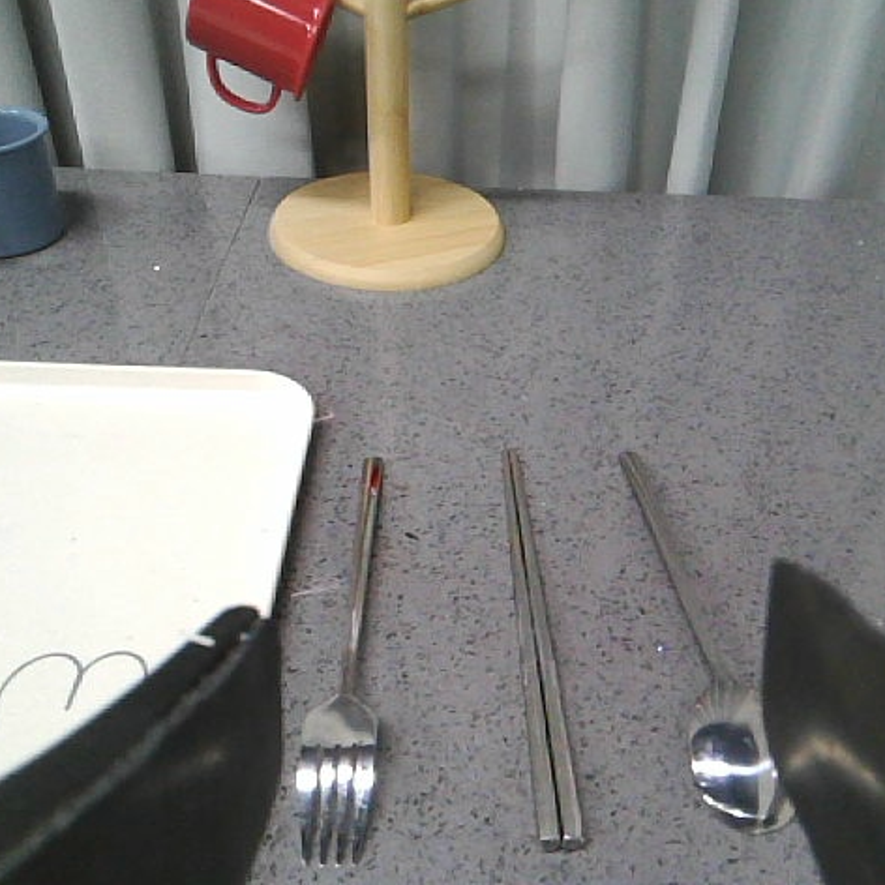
The displacement from the fingertips to the fork in the end-effector frame is 5.9cm to the left, 13.8cm down and 13.6cm forward.
The remaining forward travel before the fingers are even with the spoon is 14.7cm.
You point straight at the spoon after moving 6.9cm to the right and 14.6cm down.
